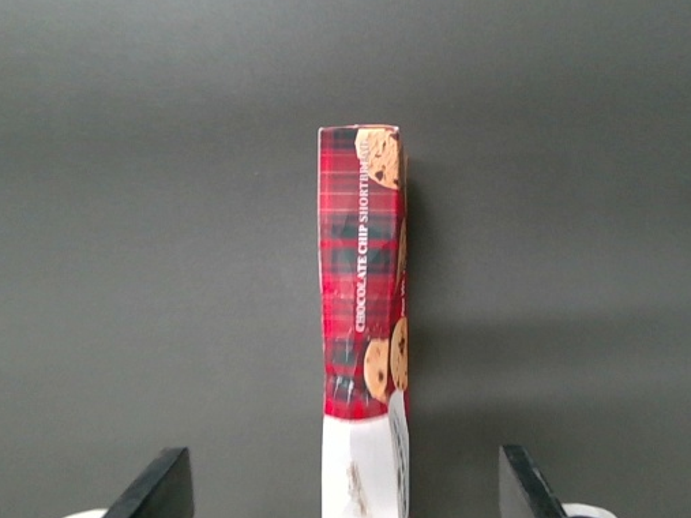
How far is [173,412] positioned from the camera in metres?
0.368

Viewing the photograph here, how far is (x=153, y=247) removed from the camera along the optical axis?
373 mm

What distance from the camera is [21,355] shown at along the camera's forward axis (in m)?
0.381

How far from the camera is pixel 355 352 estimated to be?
26.0 centimetres

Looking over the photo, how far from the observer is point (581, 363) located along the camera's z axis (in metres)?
0.340

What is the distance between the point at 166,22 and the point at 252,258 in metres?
0.173

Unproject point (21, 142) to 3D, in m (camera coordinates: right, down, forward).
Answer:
(-0.225, -0.081, 0.385)

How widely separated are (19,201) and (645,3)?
1.460 ft

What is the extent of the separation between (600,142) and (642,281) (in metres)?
0.097

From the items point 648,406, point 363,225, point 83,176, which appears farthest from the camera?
point 83,176

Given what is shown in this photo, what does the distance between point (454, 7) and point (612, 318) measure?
23.3 centimetres

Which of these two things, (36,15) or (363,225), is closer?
(363,225)

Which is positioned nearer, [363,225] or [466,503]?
[363,225]

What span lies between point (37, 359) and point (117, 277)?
81 millimetres

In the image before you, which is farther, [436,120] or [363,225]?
[436,120]

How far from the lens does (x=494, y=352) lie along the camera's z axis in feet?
1.136

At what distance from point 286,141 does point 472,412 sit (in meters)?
0.222

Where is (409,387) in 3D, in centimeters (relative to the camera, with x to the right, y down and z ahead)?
(4.4, 8.7, 35.1)

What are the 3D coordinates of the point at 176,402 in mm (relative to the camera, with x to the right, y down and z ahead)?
(-116, 99, 368)

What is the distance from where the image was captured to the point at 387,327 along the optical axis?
264 mm

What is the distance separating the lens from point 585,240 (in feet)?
1.122

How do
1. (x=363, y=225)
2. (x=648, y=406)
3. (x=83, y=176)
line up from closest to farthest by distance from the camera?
(x=363, y=225)
(x=648, y=406)
(x=83, y=176)

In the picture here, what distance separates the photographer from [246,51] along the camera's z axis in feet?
1.216
